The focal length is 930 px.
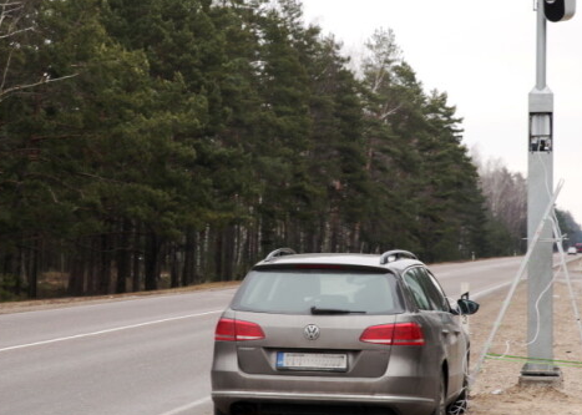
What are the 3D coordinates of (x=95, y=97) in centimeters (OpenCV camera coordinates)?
(-769, -432, 3711)

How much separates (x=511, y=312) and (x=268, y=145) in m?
29.9

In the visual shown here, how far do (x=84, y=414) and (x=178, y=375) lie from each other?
299cm

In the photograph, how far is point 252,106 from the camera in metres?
53.9

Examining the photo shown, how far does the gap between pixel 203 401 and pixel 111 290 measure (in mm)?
51552

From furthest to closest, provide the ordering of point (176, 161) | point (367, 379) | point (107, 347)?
point (176, 161) > point (107, 347) > point (367, 379)

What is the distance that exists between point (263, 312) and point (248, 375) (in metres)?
0.54

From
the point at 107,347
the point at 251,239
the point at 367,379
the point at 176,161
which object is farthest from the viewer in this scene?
the point at 251,239

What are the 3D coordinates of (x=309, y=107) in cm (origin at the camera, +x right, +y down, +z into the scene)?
(130, -693, 6482)

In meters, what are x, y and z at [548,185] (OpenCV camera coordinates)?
(3.24, -0.28, 11.58)

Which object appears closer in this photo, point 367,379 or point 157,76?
point 367,379

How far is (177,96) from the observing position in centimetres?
4201

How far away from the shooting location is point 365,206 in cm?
6876

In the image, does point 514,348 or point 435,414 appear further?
point 514,348

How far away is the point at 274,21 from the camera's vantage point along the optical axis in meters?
58.1

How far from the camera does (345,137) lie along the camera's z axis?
65879 mm

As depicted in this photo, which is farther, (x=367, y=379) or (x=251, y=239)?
(x=251, y=239)

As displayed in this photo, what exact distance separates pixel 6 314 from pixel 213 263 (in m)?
48.8

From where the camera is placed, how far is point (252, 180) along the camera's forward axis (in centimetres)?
4969

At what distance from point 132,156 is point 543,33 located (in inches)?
1128

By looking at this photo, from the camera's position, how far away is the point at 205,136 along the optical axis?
48.8m

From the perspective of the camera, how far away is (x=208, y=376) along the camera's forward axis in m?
12.4

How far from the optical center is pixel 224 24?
53353 mm
